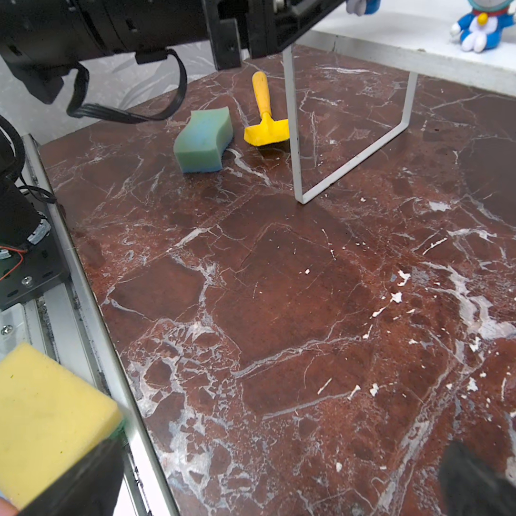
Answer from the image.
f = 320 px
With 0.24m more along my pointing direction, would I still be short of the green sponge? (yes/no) yes
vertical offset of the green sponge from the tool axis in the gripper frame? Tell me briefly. Moving 0.036m up aligns it.
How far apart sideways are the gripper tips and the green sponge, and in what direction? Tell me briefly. Approximately 0.094m left.
